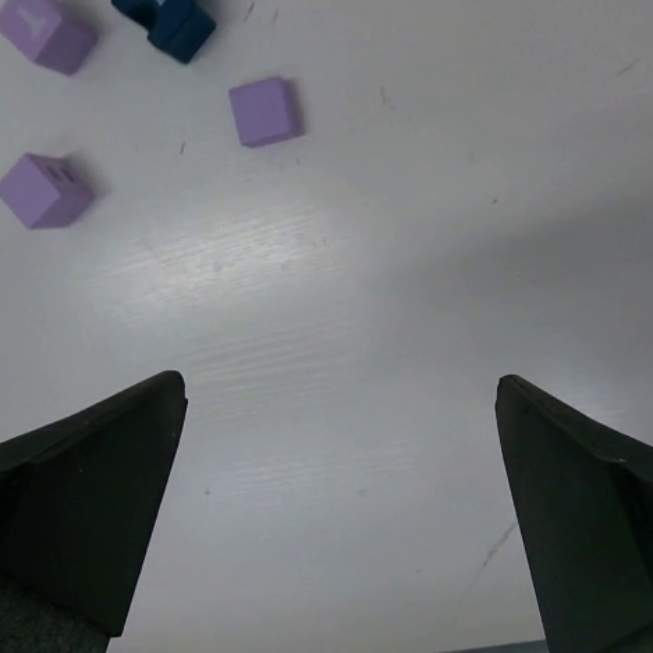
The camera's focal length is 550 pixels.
To crop away whatever lies beyond the dark blue notched block at [166, 11], on the side opposite the light purple cube at [265, 106], which edge of the image would you trim, left or right?
A) right
B) left
-> B
Which of the light purple cube at [265, 106] or the dark blue notched block at [166, 11] would a right-to-left scan of the image pass over first?
A) the dark blue notched block
B) the light purple cube
-> B
